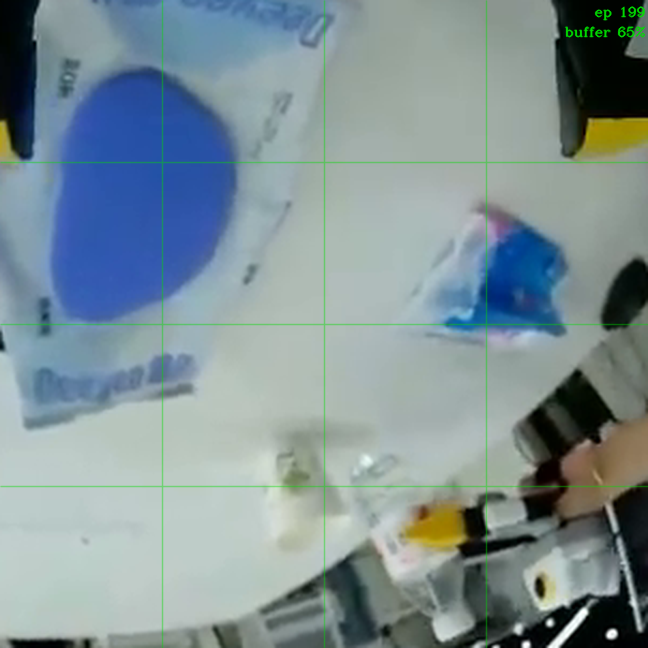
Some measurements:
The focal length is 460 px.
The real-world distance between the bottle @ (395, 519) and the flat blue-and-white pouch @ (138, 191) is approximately thirty centimetres.
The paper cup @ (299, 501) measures six centimetres across.
